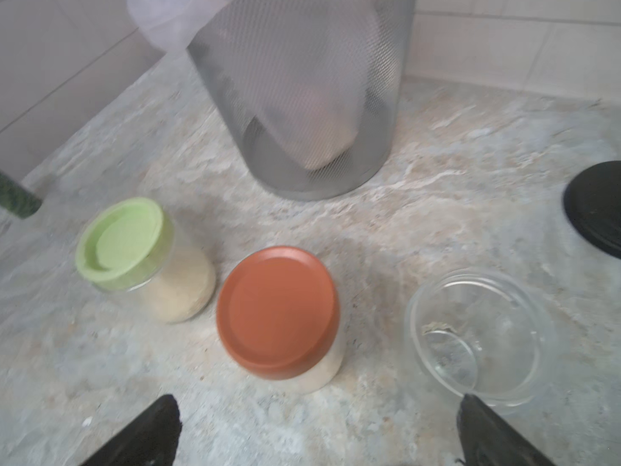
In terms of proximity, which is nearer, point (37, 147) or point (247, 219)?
point (247, 219)

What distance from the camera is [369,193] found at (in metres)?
0.365

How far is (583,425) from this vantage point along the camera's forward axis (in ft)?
0.692

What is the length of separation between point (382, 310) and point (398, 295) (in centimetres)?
2.2

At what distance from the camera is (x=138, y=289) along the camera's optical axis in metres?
0.242

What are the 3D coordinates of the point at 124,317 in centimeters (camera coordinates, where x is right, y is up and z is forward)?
(-21.6, -9.2, 33.1)

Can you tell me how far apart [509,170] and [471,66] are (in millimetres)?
187

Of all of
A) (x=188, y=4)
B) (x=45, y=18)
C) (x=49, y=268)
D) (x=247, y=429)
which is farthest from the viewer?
(x=45, y=18)

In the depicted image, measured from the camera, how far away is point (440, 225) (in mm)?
323

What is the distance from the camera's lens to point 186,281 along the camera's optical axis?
10.87 inches

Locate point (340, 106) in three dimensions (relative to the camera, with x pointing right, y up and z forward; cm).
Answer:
(3.1, 12.2, 30.2)

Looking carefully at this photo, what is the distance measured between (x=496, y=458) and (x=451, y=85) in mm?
494

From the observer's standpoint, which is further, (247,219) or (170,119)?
(170,119)

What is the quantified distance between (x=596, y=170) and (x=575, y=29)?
0.586 feet

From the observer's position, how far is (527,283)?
274mm

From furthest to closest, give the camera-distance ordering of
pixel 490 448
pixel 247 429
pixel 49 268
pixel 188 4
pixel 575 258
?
pixel 49 268 > pixel 575 258 > pixel 247 429 > pixel 188 4 > pixel 490 448

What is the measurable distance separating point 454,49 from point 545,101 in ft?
0.473

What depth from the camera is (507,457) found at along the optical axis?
6.6 centimetres

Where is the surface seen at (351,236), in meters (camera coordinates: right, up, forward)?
(0.049, -0.005, 0.336)

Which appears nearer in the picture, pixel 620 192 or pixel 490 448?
pixel 490 448

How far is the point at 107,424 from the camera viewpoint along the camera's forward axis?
0.892 ft

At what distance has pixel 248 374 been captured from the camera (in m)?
0.274

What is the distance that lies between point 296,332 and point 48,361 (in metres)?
0.329
